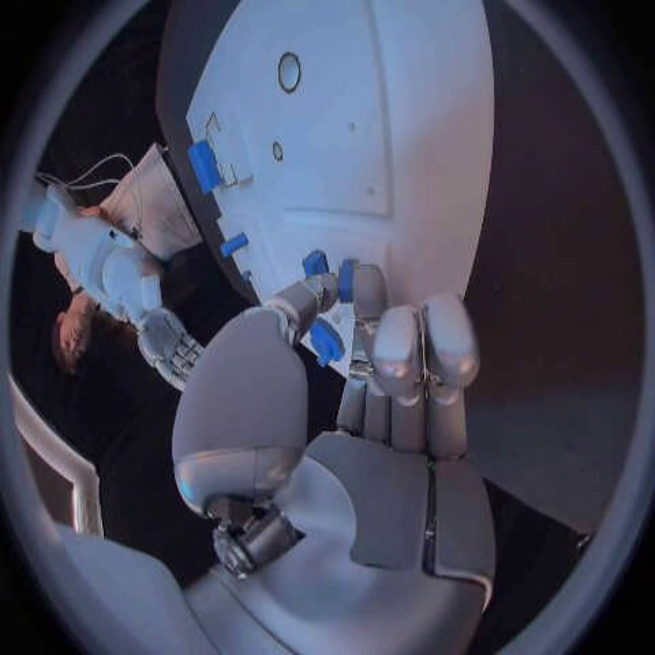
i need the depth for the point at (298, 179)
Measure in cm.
11.5 centimetres
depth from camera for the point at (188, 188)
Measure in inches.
14.6 inches
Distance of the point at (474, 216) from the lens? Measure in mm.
65 millimetres
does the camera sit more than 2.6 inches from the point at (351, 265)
Yes
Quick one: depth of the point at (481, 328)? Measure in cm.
9.5 centimetres
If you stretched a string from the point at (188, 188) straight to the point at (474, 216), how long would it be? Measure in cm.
61.4 centimetres
